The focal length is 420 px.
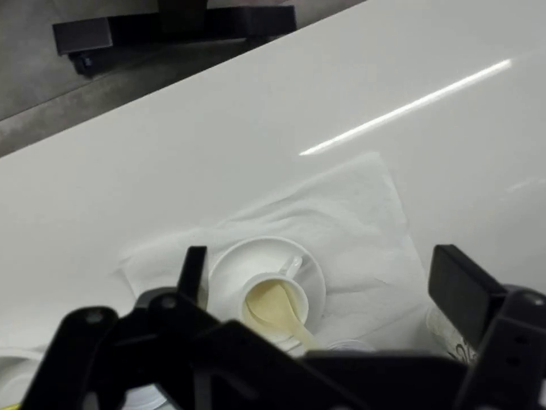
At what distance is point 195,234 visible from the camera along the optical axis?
397 millimetres

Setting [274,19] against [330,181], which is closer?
[330,181]

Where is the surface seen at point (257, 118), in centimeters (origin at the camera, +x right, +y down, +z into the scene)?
(-1.6, -8.3, 40.3)

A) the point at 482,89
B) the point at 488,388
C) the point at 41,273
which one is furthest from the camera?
the point at 482,89

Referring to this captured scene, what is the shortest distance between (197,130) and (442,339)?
1.043 feet

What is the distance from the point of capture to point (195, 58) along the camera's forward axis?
1201mm

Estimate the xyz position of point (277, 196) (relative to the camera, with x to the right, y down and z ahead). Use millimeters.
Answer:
(4, -9, 413)

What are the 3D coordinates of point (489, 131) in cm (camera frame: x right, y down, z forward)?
(22.5, -7.7, 45.4)

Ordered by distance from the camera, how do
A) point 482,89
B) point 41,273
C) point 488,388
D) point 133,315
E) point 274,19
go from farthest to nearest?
1. point 274,19
2. point 482,89
3. point 41,273
4. point 133,315
5. point 488,388

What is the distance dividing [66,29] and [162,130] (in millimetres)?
868

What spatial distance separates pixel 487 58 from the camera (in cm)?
44.5

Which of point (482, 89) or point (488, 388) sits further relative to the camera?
point (482, 89)

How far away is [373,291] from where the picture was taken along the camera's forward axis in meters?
0.442

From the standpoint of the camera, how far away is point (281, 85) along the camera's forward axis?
404 millimetres

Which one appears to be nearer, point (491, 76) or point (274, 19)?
point (491, 76)

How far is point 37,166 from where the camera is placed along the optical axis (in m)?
0.366

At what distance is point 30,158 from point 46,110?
35.15 inches

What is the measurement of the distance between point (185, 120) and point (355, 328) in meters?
0.274

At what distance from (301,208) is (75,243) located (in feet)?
0.714

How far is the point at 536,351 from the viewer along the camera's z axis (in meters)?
0.092

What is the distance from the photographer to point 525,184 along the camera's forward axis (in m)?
0.470

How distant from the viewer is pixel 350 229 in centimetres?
42.9

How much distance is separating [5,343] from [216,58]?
101.4cm
